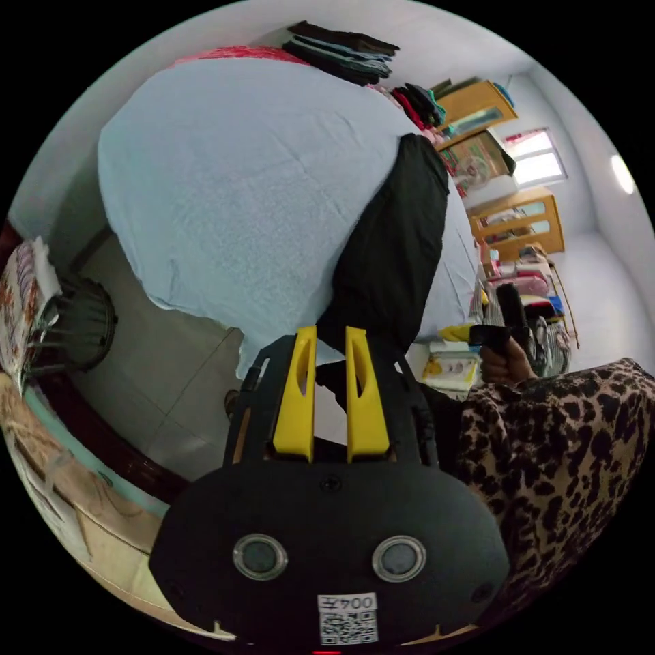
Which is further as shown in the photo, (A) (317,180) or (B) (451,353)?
(B) (451,353)

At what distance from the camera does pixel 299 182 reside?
0.174 metres

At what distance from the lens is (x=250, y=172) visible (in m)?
0.142

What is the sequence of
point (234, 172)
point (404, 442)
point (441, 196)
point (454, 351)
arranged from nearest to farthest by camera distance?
1. point (404, 442)
2. point (234, 172)
3. point (441, 196)
4. point (454, 351)

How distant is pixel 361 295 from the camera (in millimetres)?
212

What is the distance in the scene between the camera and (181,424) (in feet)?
2.062

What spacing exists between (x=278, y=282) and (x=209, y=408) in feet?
2.681

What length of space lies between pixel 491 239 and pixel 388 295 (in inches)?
135.37

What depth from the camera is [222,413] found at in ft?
2.436

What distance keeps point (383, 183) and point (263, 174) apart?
22.1cm

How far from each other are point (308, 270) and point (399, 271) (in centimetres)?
14.4

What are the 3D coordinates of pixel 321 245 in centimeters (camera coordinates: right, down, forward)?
(-0.9, -9.1, 18.9)

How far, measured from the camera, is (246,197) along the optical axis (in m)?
0.143

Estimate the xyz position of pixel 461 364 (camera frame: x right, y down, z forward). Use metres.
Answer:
(1.139, 0.268, 1.419)

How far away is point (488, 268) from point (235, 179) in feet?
8.084

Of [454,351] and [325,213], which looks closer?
[325,213]

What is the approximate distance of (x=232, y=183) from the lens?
5.26 inches

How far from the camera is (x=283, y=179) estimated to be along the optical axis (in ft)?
0.535

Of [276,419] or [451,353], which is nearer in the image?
[276,419]

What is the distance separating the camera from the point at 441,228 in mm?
393

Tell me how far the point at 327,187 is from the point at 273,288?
0.147 m

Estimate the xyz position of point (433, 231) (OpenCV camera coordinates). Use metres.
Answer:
(0.229, -0.224, 0.351)

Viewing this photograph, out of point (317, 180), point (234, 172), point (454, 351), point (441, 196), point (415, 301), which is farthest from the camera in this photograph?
point (454, 351)
